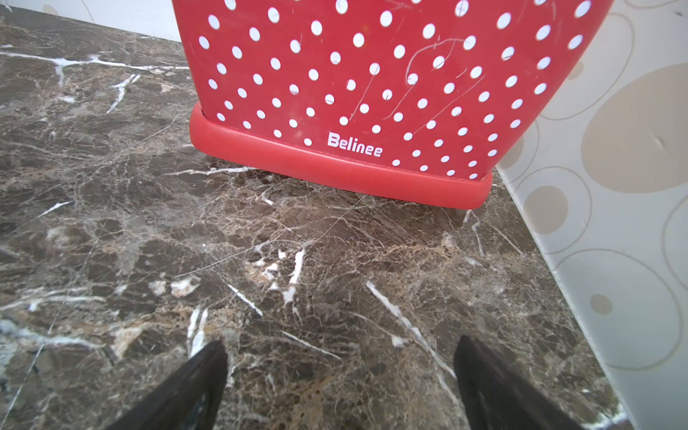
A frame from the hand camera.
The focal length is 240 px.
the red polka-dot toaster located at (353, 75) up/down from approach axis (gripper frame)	9.3 cm up
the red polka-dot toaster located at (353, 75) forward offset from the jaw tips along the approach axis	10.7 cm
